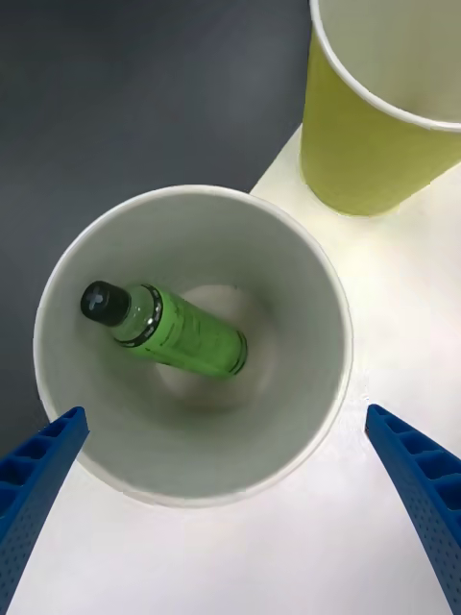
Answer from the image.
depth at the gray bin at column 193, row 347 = 0.327 meters
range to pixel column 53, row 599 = 0.439 meters
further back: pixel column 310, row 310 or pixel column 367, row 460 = pixel column 367, row 460
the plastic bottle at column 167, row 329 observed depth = 0.293 meters
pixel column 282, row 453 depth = 0.248 meters
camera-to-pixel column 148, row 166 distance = 0.525 meters
